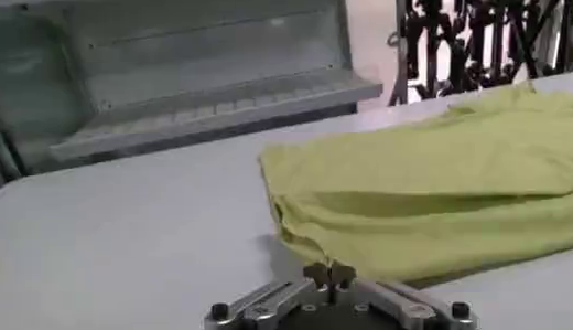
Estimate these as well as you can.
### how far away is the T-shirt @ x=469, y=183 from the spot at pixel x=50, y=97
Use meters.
They're about 1.134 meters apart.

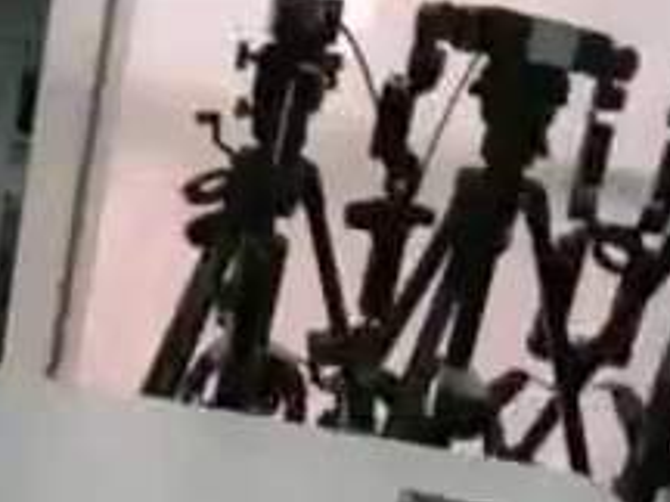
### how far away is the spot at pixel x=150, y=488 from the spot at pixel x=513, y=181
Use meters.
They're about 0.825 meters apart.

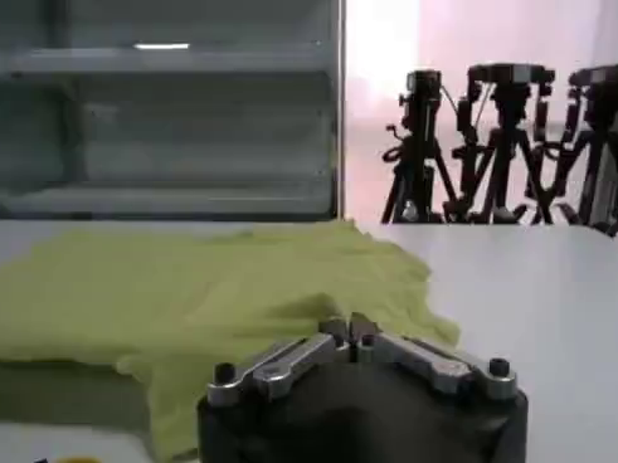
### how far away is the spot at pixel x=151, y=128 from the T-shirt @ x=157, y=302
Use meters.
They're about 1.211 meters apart.

